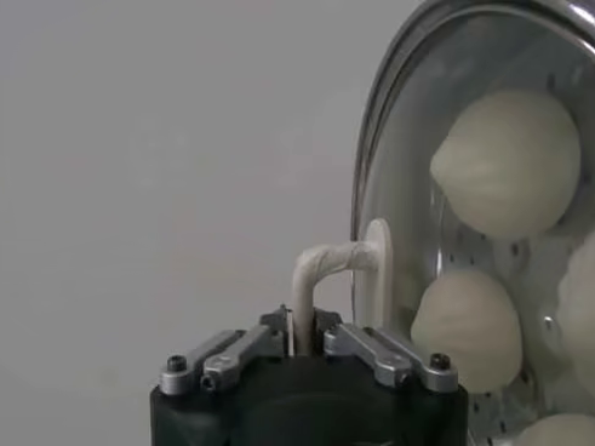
Could you tell me how far apart the spot at (464, 158) and the spot at (515, 207) really are? (in centimetres) Answer: 3.4 centimetres.
What distance separates the spot at (515, 207) from the camera? (in centimetres) Answer: 19.9 centimetres.
For this image, is the camera closer to the spot at (524, 211) or not, when compared with the spot at (354, 41)? Answer: Yes.
Distance, the spot at (354, 41) to the spot at (554, 416)? (in centimetres) Answer: 45.8 centimetres.
